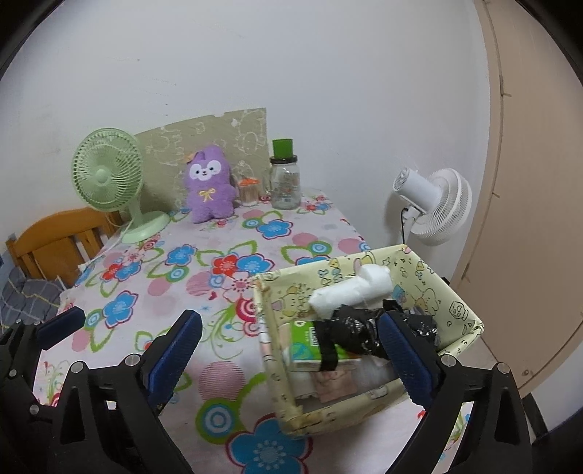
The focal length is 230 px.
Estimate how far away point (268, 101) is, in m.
0.56
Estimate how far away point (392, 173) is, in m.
0.75
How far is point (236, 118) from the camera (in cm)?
56.9
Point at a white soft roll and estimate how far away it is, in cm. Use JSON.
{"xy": [371, 283], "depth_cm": 20.7}
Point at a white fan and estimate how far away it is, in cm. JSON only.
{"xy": [440, 199], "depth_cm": 59.7}
